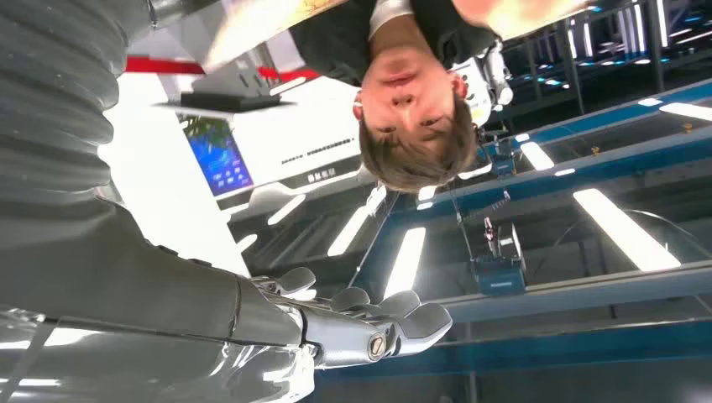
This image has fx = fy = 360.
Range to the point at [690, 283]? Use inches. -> approx. 73.2 inches
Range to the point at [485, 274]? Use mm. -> approx. 2084 millimetres
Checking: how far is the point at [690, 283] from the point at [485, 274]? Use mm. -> approx. 1012 millimetres
